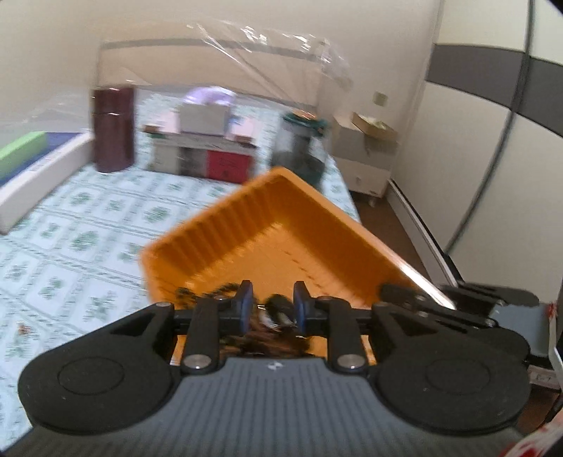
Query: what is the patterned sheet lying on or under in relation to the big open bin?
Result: the patterned sheet is under the bin.
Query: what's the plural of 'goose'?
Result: geese
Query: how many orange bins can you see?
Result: just one
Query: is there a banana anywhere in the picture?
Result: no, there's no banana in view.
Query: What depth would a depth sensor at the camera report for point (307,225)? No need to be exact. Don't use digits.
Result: Twelve inches.
